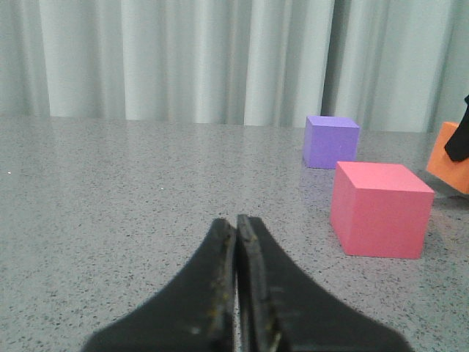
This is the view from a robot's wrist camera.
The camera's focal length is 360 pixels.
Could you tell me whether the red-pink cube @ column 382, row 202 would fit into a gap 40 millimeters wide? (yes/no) no
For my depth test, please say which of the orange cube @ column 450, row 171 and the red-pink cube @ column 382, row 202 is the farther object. the orange cube
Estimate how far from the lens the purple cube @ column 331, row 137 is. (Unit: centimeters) around 47.3 centimeters
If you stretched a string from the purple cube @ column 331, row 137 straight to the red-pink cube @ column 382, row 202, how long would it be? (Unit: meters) around 0.204 meters
